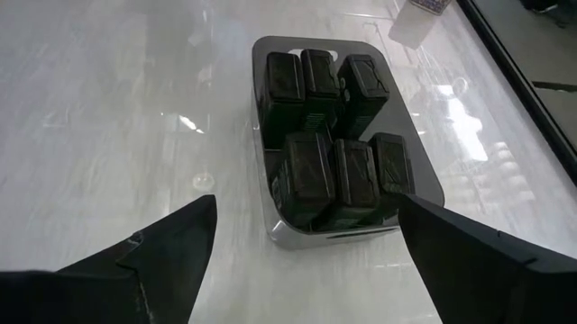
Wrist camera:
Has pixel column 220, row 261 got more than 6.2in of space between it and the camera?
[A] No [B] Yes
[B]
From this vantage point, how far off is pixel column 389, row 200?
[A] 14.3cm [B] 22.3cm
[B]
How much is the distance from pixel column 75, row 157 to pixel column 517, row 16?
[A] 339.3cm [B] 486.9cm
[A]
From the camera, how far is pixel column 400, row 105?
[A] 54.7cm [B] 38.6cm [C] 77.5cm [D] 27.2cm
[D]
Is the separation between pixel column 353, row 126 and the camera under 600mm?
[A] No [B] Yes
[B]
